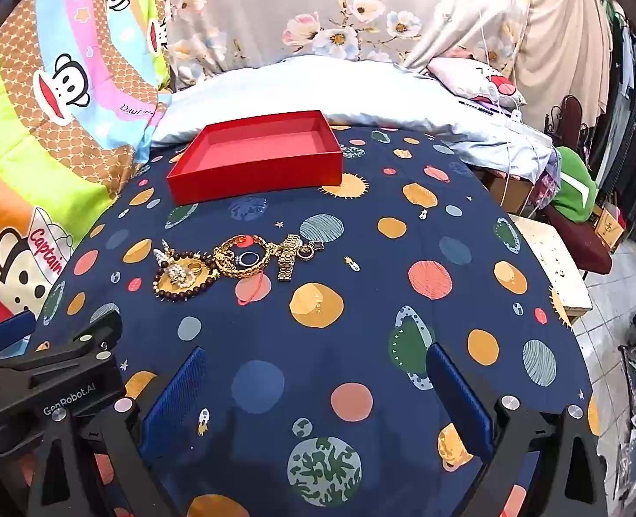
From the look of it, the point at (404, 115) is 54.6 centimeters from the camera.
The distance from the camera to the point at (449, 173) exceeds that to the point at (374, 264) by 14.1 centimeters.
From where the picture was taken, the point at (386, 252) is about 27.7 centimeters away.
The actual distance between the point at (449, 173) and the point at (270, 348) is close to 39.6 centimeters.
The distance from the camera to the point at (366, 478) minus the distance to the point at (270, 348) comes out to -7.3 centimeters.
